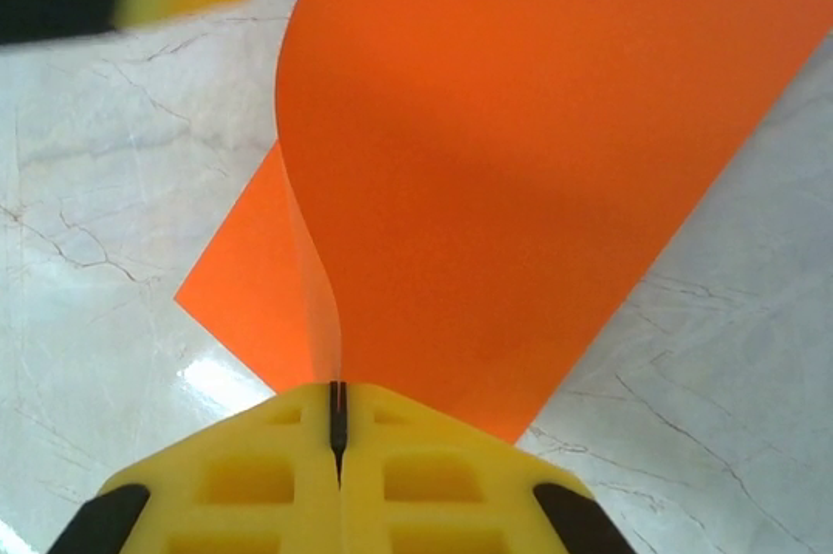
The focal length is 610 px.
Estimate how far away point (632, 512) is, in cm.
13.3
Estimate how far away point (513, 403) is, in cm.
14.2
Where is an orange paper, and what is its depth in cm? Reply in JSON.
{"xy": [556, 13], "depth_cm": 14.6}
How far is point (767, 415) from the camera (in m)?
0.13
